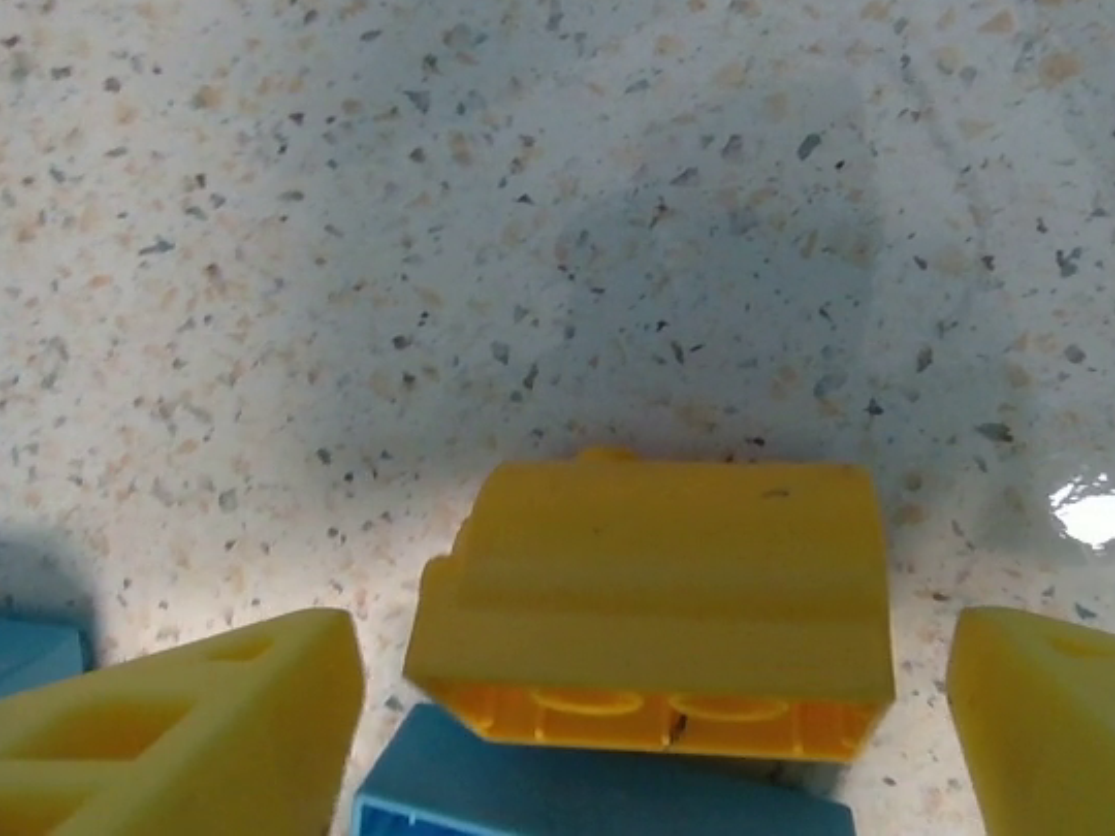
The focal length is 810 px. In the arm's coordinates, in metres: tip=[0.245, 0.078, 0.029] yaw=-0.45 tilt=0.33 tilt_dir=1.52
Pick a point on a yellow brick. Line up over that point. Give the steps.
Yellow brick: at (659, 570)
Where the gripper would land: (653, 648)
Gap right in the image ≈ 0.002 m
Gap up in the image ≈ 0.014 m
Image right, in the arm's axes = (cos(yaw), sin(yaw)) = (cos(-0.45), sin(-0.45)) = (0.900, -0.435)
Image up, in the arm's axes = (-sin(yaw), cos(yaw)) = (0.435, 0.900)
Move = gap right × image right + gap up × image up = 0.002 × (0.900, -0.435) + 0.014 × (0.435, 0.900) = (0.008, 0.012) m
Target = tip + move = (0.245, 0.078) + (0.008, 0.012) = (0.253, 0.090) m
Length of the move = √(0.008² + 0.012²) = 0.014 m
Lined up already (within 0.02 m)? 0.014 < 0.02, so yes
